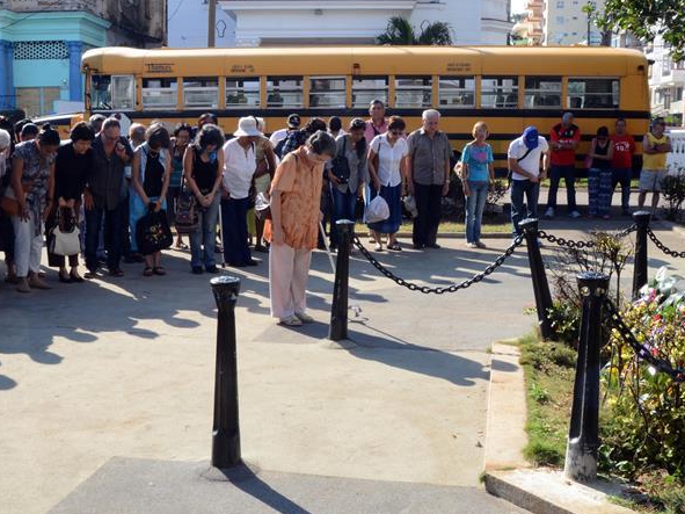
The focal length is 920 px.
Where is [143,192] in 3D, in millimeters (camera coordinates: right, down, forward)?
(-2244, -731, 10308)

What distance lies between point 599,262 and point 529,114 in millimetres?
10228

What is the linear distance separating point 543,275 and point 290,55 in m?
11.9

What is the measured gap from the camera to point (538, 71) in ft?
59.1

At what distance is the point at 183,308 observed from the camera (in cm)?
886

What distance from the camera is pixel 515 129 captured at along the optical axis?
1813cm

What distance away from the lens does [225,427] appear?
4.85m

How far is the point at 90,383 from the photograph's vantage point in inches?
253

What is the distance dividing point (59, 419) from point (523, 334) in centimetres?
397

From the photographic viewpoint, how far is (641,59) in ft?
59.0

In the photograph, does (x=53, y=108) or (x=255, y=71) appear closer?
(x=255, y=71)

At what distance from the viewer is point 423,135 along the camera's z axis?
12.1 metres

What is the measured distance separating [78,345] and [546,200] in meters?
14.0

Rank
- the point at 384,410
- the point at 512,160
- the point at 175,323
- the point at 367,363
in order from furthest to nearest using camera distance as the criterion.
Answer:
the point at 512,160 > the point at 175,323 > the point at 367,363 > the point at 384,410

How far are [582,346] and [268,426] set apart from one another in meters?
1.95

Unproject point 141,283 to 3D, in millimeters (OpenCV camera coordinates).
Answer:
(-2206, 293, 10088)

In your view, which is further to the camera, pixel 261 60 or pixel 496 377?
pixel 261 60

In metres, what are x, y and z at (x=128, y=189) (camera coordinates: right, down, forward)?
(-2.48, -0.78, 10.60)

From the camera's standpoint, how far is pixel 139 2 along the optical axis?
40.6 metres

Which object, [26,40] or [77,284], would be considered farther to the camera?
[26,40]

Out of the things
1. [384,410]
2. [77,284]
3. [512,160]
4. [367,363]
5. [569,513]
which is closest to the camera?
[569,513]

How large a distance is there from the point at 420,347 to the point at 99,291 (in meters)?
3.86

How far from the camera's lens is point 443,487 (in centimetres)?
475
